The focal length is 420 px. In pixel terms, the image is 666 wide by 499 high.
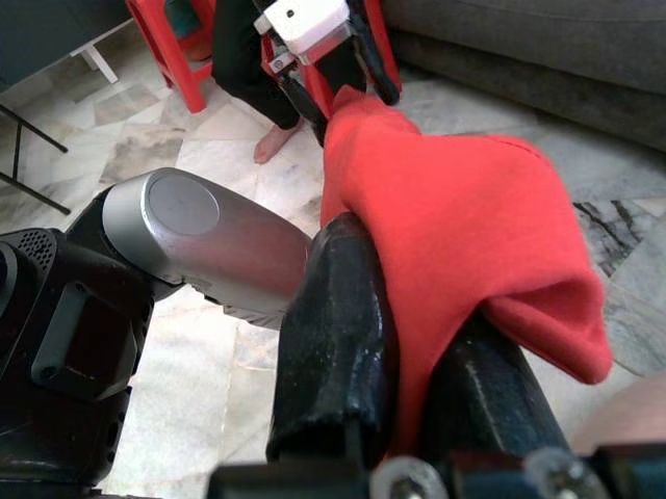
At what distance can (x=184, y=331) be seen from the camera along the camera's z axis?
992 mm

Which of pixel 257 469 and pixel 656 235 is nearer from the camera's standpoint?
pixel 257 469

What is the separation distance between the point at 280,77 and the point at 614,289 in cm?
82.2

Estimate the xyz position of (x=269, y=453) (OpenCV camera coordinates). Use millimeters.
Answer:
(-11, 37, 75)

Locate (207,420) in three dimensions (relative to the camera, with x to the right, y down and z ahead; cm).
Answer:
(-25.1, 35.7, 85.3)

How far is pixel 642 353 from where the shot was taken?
754 millimetres

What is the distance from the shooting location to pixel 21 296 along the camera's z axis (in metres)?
0.175

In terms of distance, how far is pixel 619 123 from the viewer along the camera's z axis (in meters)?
0.902

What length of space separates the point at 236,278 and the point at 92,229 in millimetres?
96

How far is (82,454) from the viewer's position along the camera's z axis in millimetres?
184

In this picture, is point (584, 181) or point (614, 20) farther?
point (584, 181)

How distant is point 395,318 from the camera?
6.1cm

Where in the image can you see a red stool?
[171, 52]

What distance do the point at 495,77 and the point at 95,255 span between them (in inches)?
42.98

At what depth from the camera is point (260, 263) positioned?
11.93 inches

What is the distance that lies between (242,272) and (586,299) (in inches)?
10.09

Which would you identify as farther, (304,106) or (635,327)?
(635,327)

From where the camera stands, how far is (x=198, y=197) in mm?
282
